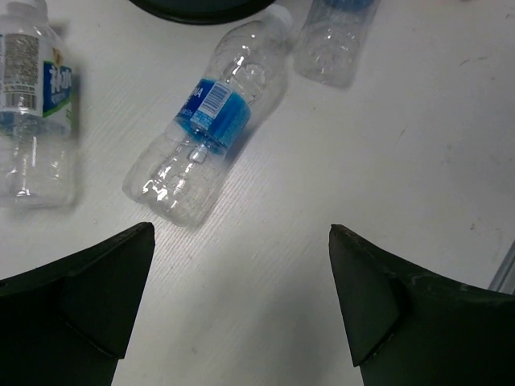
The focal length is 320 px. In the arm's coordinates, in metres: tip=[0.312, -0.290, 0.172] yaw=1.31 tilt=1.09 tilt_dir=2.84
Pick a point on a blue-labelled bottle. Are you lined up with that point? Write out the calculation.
Blue-labelled bottle: pixel (175, 177)
Where the gripper would land, going straight down: (233, 247)
Gap right in the image ≈ -0.057 m
Gap up in the image ≈ 0.067 m
Image right, in the arm's axes = (cos(yaw), sin(yaw)) = (cos(1.31), sin(1.31)) = (0.258, 0.966)
Image up, in the arm's axes = (-sin(yaw), cos(yaw)) = (-0.966, 0.258)
Move = gap right × image right + gap up × image up = -0.057 × (0.258, 0.966) + 0.067 × (-0.966, 0.258) = (-0.079, -0.038) m
New position = tip + move = (0.312, -0.290) + (-0.079, -0.038) = (0.233, -0.328) m
Length of the move = √((-0.079)² + (-0.038)²) = 0.088 m
Lined up (within 0.02 m)? 0.088 ≥ 0.02, so no
